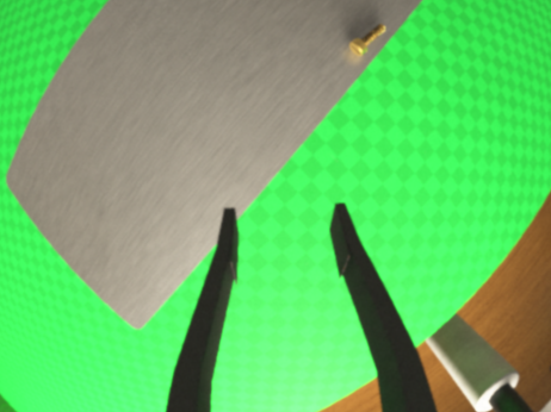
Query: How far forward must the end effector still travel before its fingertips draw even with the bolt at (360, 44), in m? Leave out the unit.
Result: 0.136
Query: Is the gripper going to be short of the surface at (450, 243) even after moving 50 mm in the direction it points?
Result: nope
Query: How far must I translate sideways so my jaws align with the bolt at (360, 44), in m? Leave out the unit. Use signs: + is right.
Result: 0.075
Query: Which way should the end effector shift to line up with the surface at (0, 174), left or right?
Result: left
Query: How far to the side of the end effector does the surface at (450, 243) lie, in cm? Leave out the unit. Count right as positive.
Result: 18.1
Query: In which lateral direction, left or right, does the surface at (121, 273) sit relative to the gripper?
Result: left
